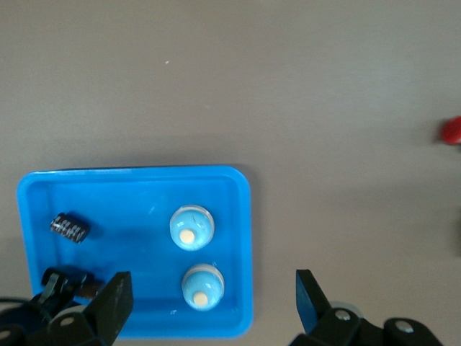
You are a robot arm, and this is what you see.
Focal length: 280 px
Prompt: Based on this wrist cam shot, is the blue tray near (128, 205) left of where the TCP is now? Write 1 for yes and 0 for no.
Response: 1

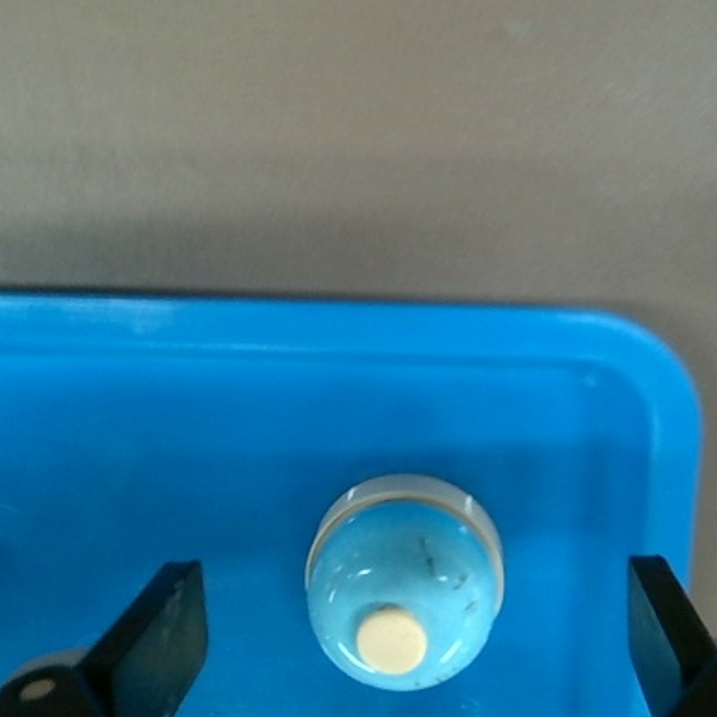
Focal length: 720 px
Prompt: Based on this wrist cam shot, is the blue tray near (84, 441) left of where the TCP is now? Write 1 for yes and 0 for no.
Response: 1

